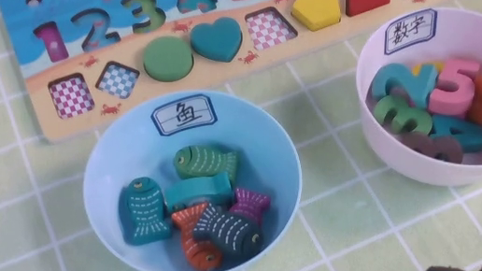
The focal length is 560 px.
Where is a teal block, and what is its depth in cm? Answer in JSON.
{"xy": [201, 192], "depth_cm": 32.4}
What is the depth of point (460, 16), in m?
0.356
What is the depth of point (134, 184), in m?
0.329
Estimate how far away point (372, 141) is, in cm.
34.1
